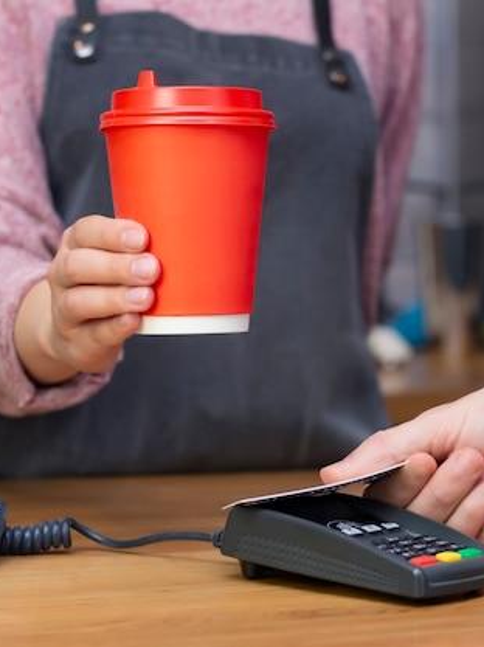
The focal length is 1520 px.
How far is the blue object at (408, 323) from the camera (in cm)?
266.0
